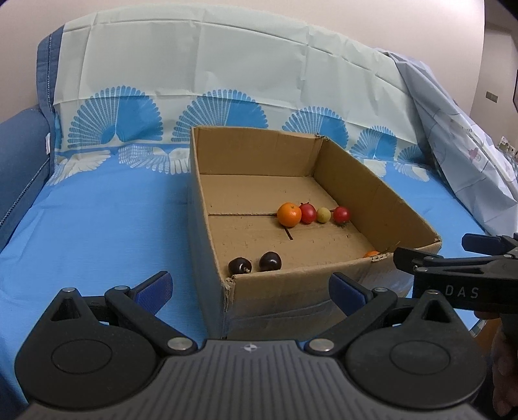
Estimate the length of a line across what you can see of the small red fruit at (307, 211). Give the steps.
Physical size ≈ 3.5 cm
Edge pixels: (307, 202), (309, 223)
Size in the image = √((309 - 307)² + (223 - 202)²) = 21 px
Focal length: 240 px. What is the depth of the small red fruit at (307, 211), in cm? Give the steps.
Distance = focal length · physical size / size in the image = 240 · 3.5 / 21 = 40.0 cm
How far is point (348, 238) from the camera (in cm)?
38.3
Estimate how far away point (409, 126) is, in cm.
82.8
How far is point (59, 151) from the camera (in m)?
0.483
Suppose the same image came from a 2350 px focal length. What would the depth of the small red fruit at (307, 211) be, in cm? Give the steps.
Distance = focal length · physical size / size in the image = 2350 · 3.5 / 21 = 391.7 cm
